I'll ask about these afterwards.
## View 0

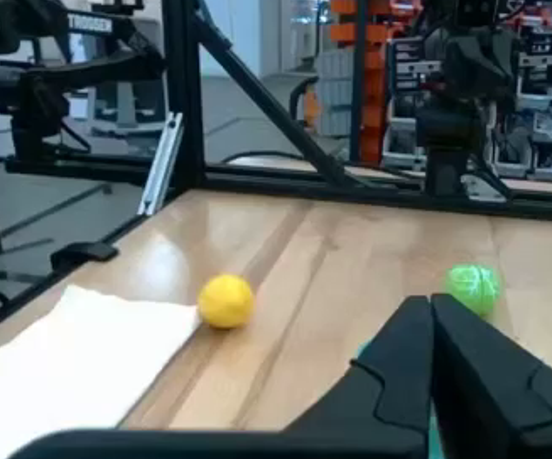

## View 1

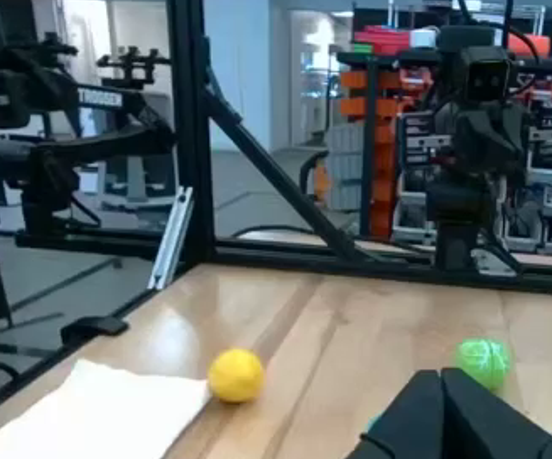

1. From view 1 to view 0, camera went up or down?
Down.
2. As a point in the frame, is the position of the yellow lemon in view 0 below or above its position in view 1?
Above.
